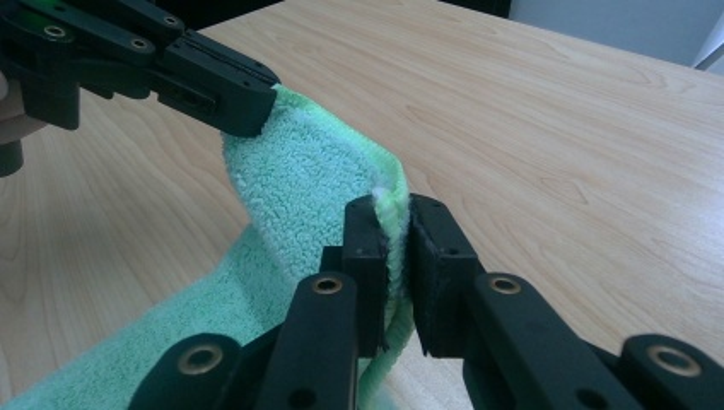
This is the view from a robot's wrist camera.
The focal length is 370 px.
The depth of the towel at (299, 183) is 5 in.
The estimated depth of the spot at pixel (241, 144) from the camera is 5 in.
Straight-line distance, the towel at (299, 183) to the spot at pixel (48, 132): 14 in.
As the crow flies, the spot at pixel (386, 383) to the spot at pixel (210, 250) is 5 in.
The nearer to the camera, of the spot at pixel (386, 383) and the spot at pixel (373, 33), is the spot at pixel (386, 383).
Taking depth into account, the spot at pixel (265, 228) and the spot at pixel (408, 269) are 2 in apart.
Comparing how far the spot at pixel (48, 132) and the spot at pixel (210, 250) are from the camera, the nearer is the spot at pixel (210, 250).
The depth of the spot at pixel (408, 269) is 4 in.
